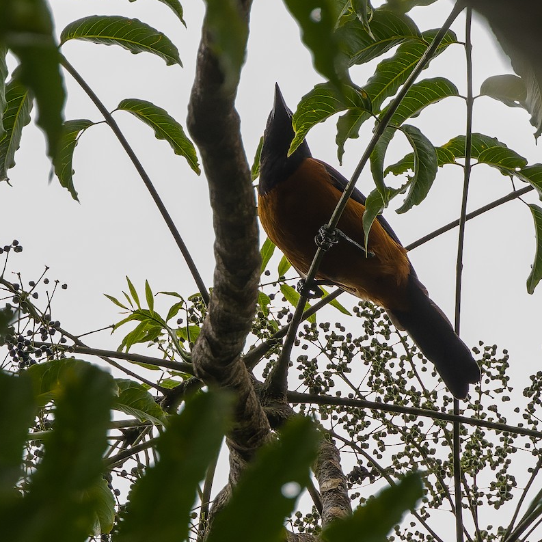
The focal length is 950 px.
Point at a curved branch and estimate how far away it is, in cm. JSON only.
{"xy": [471, 422], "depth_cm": 62.4}
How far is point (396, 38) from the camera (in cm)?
57.9
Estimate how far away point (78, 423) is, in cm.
30.3
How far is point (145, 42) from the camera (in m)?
0.607
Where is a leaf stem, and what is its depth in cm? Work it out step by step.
Position in the image: (144, 176)
Edges: (63, 56), (208, 302)
Apparent span = sqrt((208 - 63)^2 + (302 - 56)^2) = 286 px
Actual span ≈ 19.1 cm
Depth = focal length * actual span / apparent span = 950 * 19.1 / 286 = 63.4 cm
